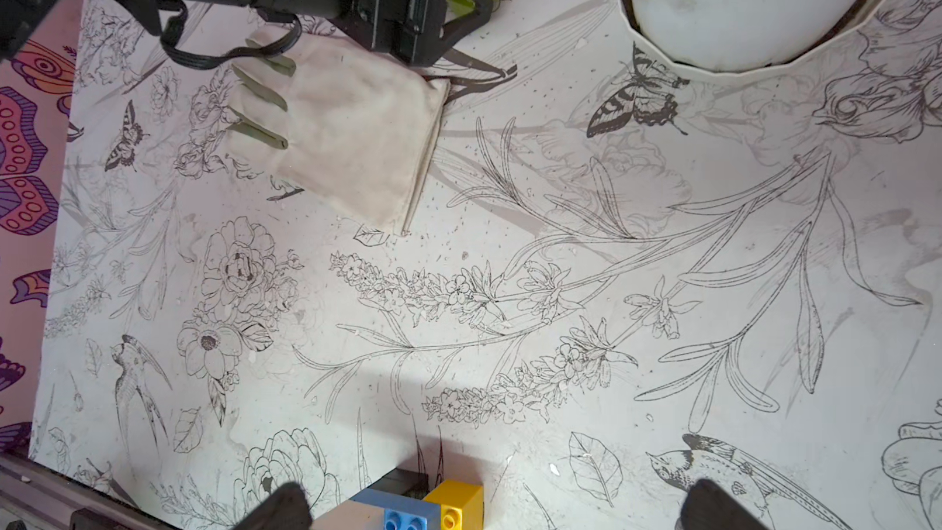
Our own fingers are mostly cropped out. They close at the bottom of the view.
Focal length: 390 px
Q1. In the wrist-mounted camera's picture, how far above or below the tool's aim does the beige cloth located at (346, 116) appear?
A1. Up by 5.2 cm

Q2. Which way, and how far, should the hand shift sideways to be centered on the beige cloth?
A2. Left by 13.8 cm

